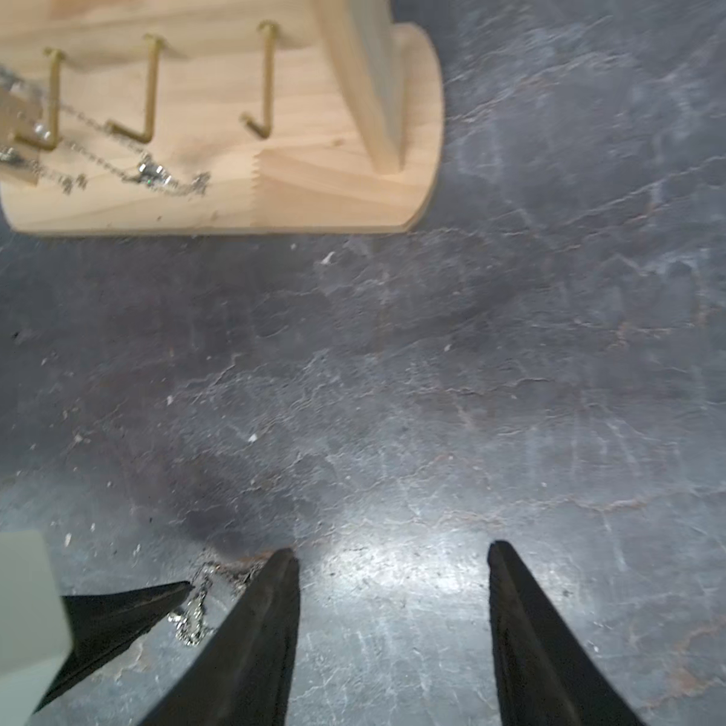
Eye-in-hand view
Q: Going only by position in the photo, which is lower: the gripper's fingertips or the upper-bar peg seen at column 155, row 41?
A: The gripper's fingertips.
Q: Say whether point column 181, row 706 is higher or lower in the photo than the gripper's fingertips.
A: Lower.
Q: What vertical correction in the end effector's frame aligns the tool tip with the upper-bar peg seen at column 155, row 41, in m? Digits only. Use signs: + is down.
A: -0.113
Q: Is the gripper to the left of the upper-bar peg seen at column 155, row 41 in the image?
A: No.
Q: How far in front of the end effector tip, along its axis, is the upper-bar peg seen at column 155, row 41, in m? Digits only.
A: 0.098
